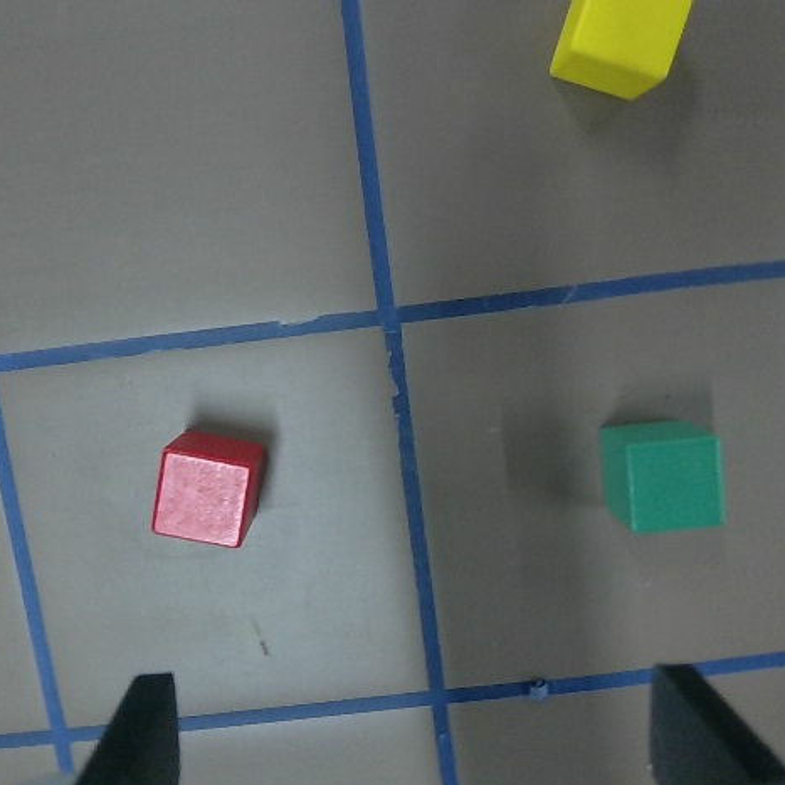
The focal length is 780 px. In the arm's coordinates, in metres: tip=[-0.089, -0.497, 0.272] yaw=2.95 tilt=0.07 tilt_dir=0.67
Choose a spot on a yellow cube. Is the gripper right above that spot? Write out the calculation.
Yellow cube: pixel (617, 46)
Going straight down, the gripper lands at: (394, 426)
Offset right in the image ≈ 0.106 m
Offset up in the image ≈ 0.186 m
Image right, in the arm's axes = (cos(yaw), sin(yaw)) = (cos(2.95), sin(2.95)) = (-0.982, 0.190)
Image up, in the arm's axes = (-sin(yaw), cos(yaw)) = (-0.190, -0.982)
Move = offset right × image right + offset up × image up = 0.106 × (-0.982, 0.190) + 0.186 × (-0.190, -0.982) = (-0.139, -0.163) m
Target = tip + move = (-0.089, -0.497) + (-0.139, -0.163) = (-0.228, -0.660) m
Distance to move = √((-0.139)² + (-0.163)²) = 0.214 m
Lined up (within 0.02 m)? 0.214 ≥ 0.02, so no
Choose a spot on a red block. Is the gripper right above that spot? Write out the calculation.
Red block: pixel (210, 471)
Going straight down, the gripper lands at: (394, 426)
Offset right in the image ≈ -0.095 m
Offset up in the image ≈ -0.013 m
Image right, in the arm's axes = (cos(yaw), sin(yaw)) = (cos(2.95), sin(2.95)) = (-0.982, 0.190)
Image up, in the arm's axes = (-sin(yaw), cos(yaw)) = (-0.190, -0.982)
Move = offset right × image right + offset up × image up = -0.095 × (-0.982, 0.190) + (-0.013) × (-0.190, -0.982) = (0.096, -0.005) m
Target = tip + move = (-0.089, -0.497) + (0.096, -0.005) = (0.007, -0.502) m
Distance to move = √(0.096² + (-0.005)²) = 0.096 m
Lined up (within 0.02 m)? 0.096 ≥ 0.02, so no
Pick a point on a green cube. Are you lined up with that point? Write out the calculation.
Green cube: pixel (663, 466)
Going straight down, the gripper lands at: (394, 426)
Offset right in the image ≈ 0.135 m
Offset up in the image ≈ -0.015 m
Image right, in the arm's axes = (cos(yaw), sin(yaw)) = (cos(2.95), sin(2.95)) = (-0.982, 0.190)
Image up, in the arm's axes = (-sin(yaw), cos(yaw)) = (-0.190, -0.982)
Move = offset right × image right + offset up × image up = 0.135 × (-0.982, 0.190) + (-0.015) × (-0.190, -0.982) = (-0.130, 0.040) m
Target = tip + move = (-0.089, -0.497) + (-0.130, 0.040) = (-0.219, -0.457) m
Distance to move = √((-0.130)² + 0.040²) = 0.136 m
Lined up (within 0.02 m)? 0.136 ≥ 0.02, so no
